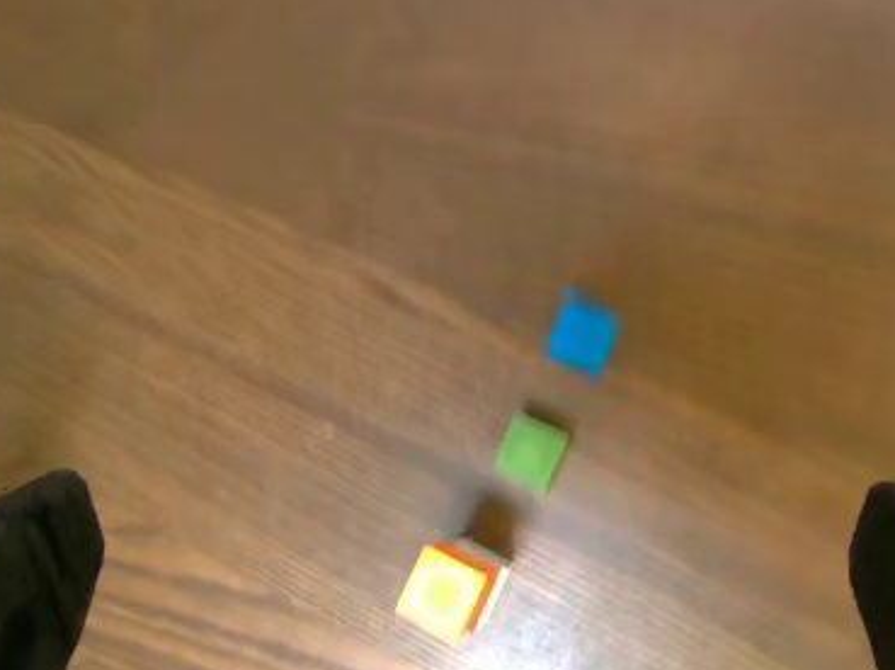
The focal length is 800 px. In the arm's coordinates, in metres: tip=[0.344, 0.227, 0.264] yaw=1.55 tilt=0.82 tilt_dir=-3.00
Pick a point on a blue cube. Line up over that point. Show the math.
Blue cube: at (583, 336)
Where the gripper would land: (573, 528)
Gap right in the picture ≈ 0.006 m
Gap up in the picture ≈ 0.083 m
Picture right, in the arm's axes = (cos(yaw), sin(yaw)) = (cos(1.55), sin(1.55)) = (0.021, 1.000)
Picture up, in the arm's axes = (-sin(yaw), cos(yaw)) = (-1.000, 0.021)
Move = gap right * picture right + gap up * picture up = 0.006 * (0.021, 1.000) + 0.083 * (-1.000, 0.021) = (-0.083, 0.008) m
New position = tip + move = (0.344, 0.227) + (-0.083, 0.008) = (0.261, 0.235) m
Distance to move = sqrt((-0.083)^2 + 0.008^2) = 0.083 m
Lined up already (within 0.02 m)? 0.083 >= 0.02, so no
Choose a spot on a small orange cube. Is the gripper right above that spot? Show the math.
Small orange cube: at (459, 574)
Where the gripper would land: (573, 528)
Gap right in the picture ≈ -0.039 m
Gap up in the picture ≈ -0.018 m
Picture right, in the arm's axes = (cos(yaw), sin(yaw)) = (cos(1.55), sin(1.55)) = (0.021, 1.000)
Picture up, in the arm's axes = (-sin(yaw), cos(yaw)) = (-1.000, 0.021)
Move = gap right * picture right + gap up * picture up = -0.039 * (0.021, 1.000) + (-0.018) * (-1.000, 0.021) = (0.017, -0.039) m
New position = tip + move = (0.344, 0.227) + (0.017, -0.039) = (0.361, 0.188) m
Distance to move = sqrt(0.017^2 + (-0.039)^2) = 0.043 m
Lined up (within 0.02 m)? 0.043 >= 0.02, so no
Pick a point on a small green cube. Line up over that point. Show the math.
Small green cube: at (534, 445)
Where the gripper would land: (573, 528)
Gap right in the picture ≈ -0.016 m
Gap up in the picture ≈ 0.035 m
Picture right, in the arm's axes = (cos(yaw), sin(yaw)) = (cos(1.55), sin(1.55)) = (0.021, 1.000)
Picture up, in the arm's axes = (-sin(yaw), cos(yaw)) = (-1.000, 0.021)
Move = gap right * picture right + gap up * picture up = -0.016 * (0.021, 1.000) + 0.035 * (-1.000, 0.021) = (-0.035, -0.015) m
New position = tip + move = (0.344, 0.227) + (-0.035, -0.015) = (0.309, 0.212) m
Distance to move = sqrt((-0.035)^2 + (-0.015)^2) = 0.038 m
Lined up already (within 0.02 m)? 0.038 >= 0.02, so no
